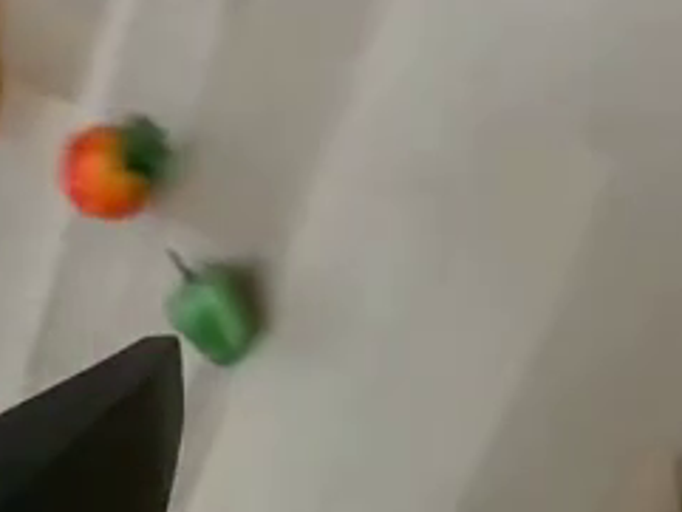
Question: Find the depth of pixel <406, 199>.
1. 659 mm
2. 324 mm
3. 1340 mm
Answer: 2.

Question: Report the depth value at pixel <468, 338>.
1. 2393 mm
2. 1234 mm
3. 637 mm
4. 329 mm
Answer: 4.

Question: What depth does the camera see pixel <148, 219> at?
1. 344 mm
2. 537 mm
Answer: 1.

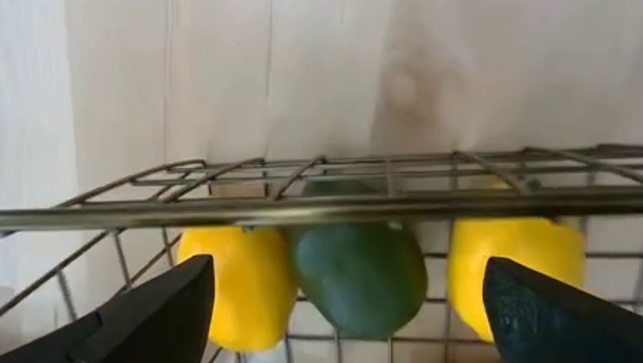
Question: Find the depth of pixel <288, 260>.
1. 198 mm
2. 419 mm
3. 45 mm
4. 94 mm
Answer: 1.

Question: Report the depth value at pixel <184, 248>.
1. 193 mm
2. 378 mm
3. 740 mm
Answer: 1.

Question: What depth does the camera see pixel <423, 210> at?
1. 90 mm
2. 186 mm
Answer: 1.

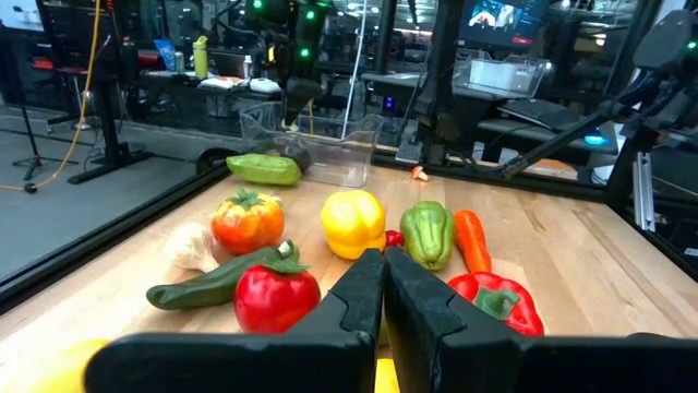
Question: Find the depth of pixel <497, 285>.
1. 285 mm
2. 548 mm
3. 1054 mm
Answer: 1.

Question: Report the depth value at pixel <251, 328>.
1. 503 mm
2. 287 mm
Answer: 2.

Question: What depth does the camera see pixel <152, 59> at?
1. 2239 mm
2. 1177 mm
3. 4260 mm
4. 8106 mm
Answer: 1.

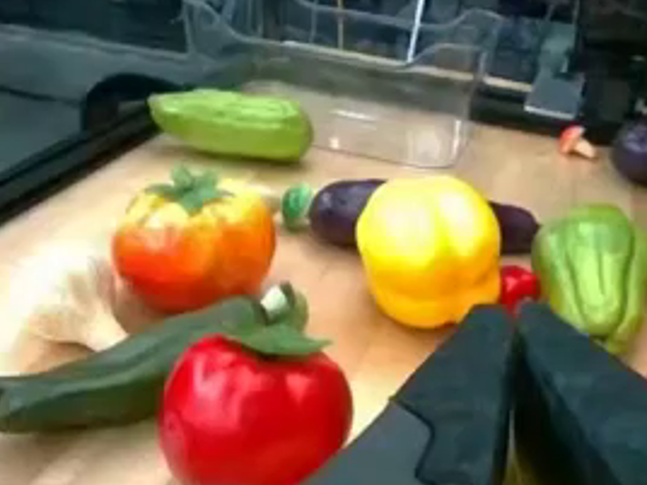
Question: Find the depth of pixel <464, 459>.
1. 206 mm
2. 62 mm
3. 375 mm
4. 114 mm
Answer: 2.

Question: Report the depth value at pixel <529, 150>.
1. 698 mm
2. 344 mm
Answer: 1.

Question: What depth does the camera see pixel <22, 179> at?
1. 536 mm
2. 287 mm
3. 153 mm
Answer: 1.

